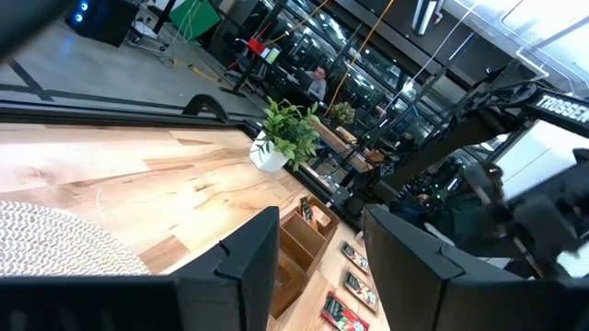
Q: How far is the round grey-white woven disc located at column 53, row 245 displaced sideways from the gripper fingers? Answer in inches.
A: 7.9 inches left
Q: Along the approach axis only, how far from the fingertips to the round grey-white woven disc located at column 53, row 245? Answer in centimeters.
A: 10.0 centimeters
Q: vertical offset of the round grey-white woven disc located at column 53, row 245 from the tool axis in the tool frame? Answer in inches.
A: 3.2 inches down
